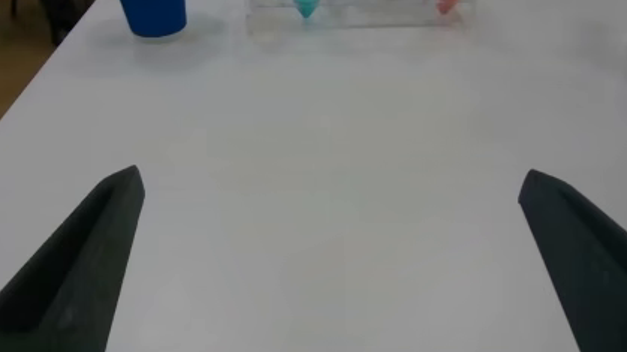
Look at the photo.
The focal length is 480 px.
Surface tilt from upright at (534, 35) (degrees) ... 90
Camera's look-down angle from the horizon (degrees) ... 41
